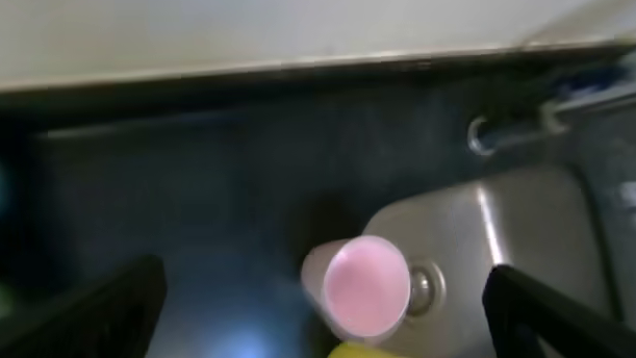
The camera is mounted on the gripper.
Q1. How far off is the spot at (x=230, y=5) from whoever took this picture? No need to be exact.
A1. ~26 centimeters

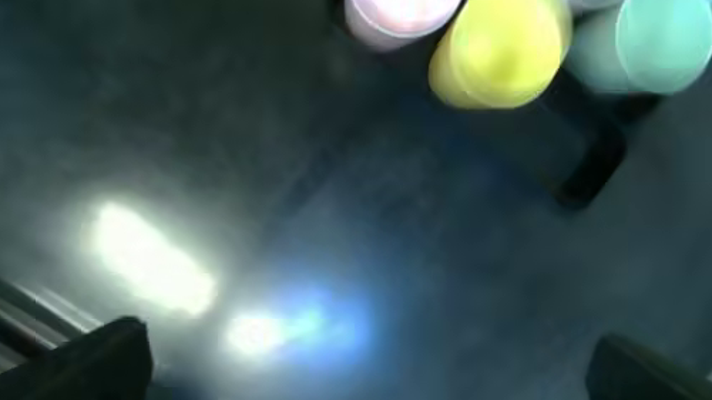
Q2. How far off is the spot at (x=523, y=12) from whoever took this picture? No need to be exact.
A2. ~29 centimeters

